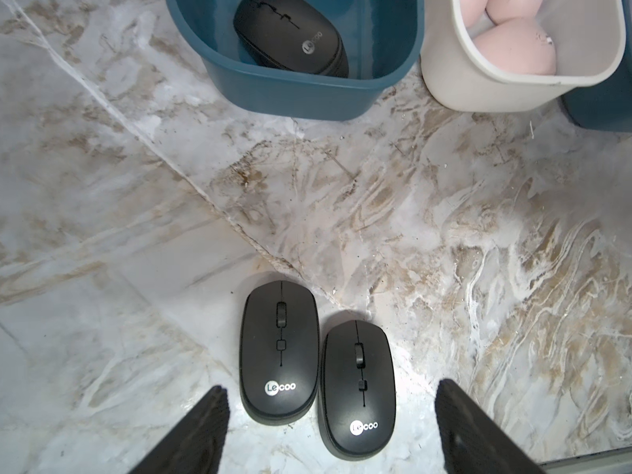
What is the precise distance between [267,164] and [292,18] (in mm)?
101

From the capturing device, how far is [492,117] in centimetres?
26.1

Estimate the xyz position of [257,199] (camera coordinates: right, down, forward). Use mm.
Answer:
(-46, -28, 216)

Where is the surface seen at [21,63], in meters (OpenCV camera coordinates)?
(-0.205, -0.114, 0.199)

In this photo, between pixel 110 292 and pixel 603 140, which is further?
pixel 603 140

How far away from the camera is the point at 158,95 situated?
0.211 meters

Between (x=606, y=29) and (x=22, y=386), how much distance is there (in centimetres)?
50.6

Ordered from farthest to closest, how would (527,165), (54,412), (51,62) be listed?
(527,165) > (51,62) > (54,412)

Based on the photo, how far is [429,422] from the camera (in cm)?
21.9

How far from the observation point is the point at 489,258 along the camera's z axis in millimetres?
245

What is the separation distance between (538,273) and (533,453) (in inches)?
6.20

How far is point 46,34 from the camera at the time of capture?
0.204 metres

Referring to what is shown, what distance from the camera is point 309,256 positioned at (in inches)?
8.58

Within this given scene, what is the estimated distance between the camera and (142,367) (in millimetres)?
190

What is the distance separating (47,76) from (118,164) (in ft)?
0.242

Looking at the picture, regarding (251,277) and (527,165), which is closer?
(251,277)

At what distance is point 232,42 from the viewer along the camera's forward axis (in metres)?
0.221

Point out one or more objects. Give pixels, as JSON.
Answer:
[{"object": "blue bin", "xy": [289, 94]}]
